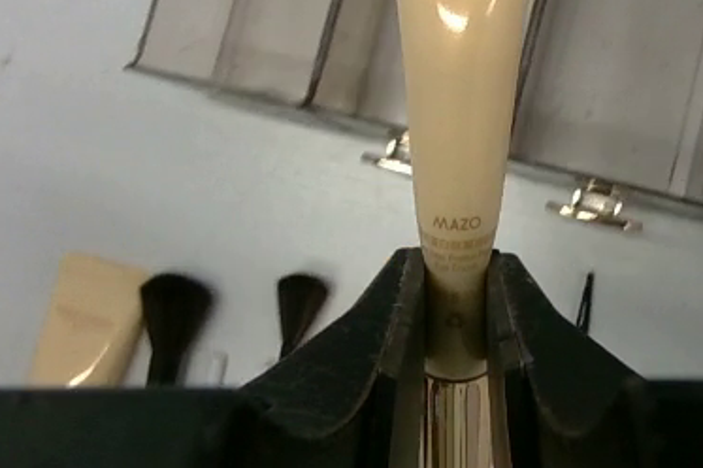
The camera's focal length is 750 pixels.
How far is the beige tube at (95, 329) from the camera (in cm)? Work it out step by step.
True size ~ 4.5 cm
Endpoints: (47, 315), (136, 341)
Apparent size = sqrt((136 - 47)**2 + (341 - 315)**2) = 93 px
Depth = focal length * true size / apparent size = 750 * 4.5 / 93 = 36.3 cm
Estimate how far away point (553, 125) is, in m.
0.34
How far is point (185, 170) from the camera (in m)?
0.36
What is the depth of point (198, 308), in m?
0.35
